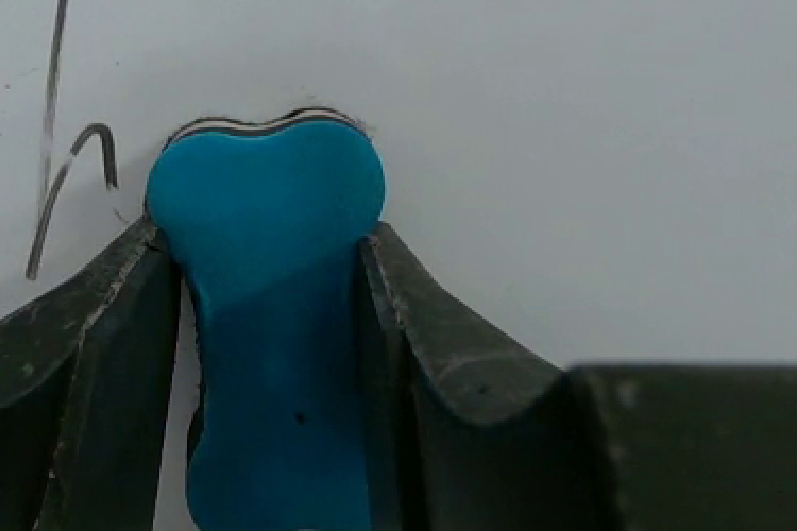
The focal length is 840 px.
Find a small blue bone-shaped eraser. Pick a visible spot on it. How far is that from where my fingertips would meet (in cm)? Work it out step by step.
Where the fingertips would meet: pixel (268, 238), depth: about 14.9 cm
Small blue bone-shaped eraser: pixel (266, 328), depth: about 13.3 cm
Ahead = object depth - fingertip depth = 13.3 - 14.9 = -1.6 cm
Right of the fingertips: about 0.0 cm
Down from the fingertips: about 1.3 cm
Total distance = sqrt(ahead^2 + right^2 + down^2) = sqrt((-1.6)^2 + 0.0^2 + 1.3^2) = 2.1 cm
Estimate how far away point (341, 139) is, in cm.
13.0
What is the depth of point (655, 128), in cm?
15.1
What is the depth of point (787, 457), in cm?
3.3
